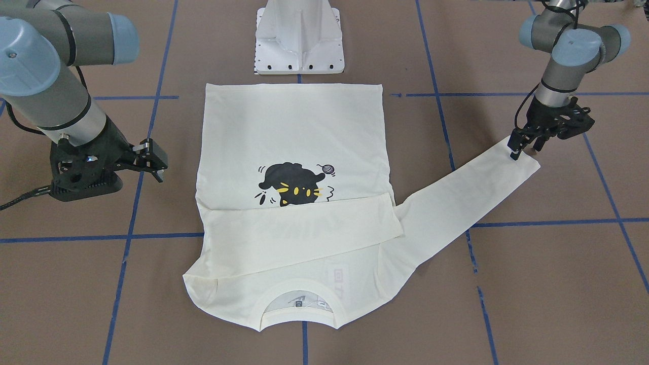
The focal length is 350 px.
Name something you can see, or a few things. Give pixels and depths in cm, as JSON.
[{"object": "cream long-sleeve cat shirt", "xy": [300, 215], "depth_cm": 84.1}]
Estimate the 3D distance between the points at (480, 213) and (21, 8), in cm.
92.9
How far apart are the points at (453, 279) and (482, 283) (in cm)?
6.9
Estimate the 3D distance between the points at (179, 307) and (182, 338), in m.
0.063
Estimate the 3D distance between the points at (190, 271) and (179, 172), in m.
0.260
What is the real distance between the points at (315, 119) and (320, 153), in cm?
10.6
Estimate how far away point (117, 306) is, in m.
0.749
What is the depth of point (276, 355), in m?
0.723
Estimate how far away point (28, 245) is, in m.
0.786
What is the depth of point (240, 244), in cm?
80.8
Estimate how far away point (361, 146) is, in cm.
93.4
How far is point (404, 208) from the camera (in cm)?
85.3
